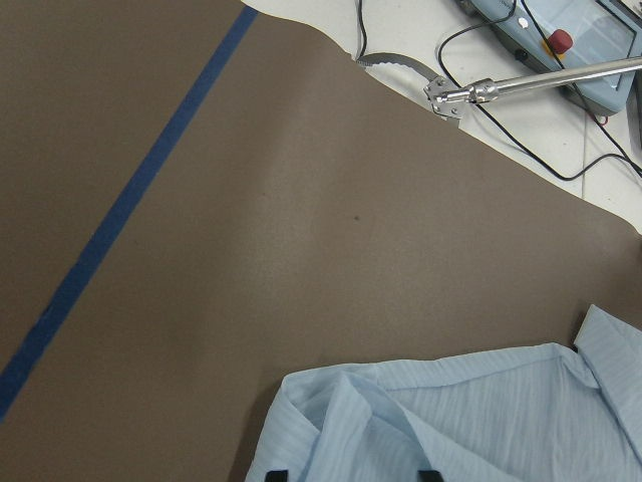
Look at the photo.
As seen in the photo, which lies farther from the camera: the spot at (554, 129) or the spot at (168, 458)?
The spot at (554, 129).

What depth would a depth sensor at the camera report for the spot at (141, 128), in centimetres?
26.0 cm.

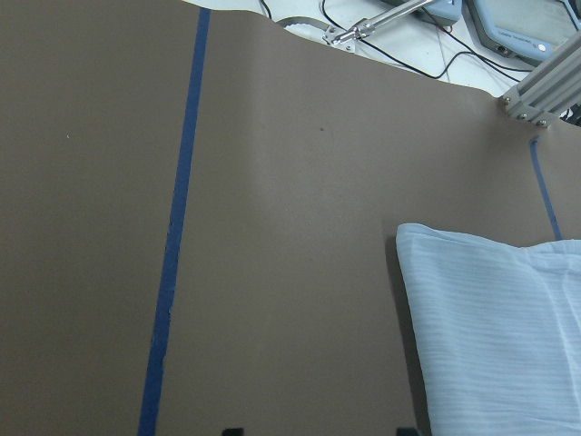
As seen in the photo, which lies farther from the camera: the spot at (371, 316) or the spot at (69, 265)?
The spot at (371, 316).

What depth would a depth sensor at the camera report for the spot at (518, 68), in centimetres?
78.6 cm.

